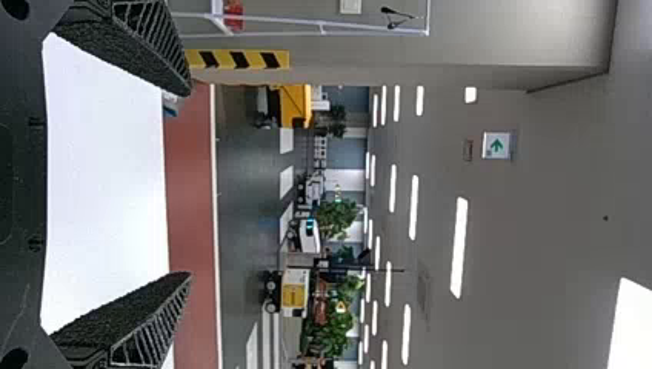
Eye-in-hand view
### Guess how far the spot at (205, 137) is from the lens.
2.87 m from the camera.

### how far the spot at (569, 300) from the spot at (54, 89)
~2.84 m

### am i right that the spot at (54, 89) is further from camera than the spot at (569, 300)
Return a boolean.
False

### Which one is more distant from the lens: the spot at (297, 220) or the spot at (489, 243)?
The spot at (297, 220) is further.

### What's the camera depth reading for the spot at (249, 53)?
Estimated at 2.00 m.

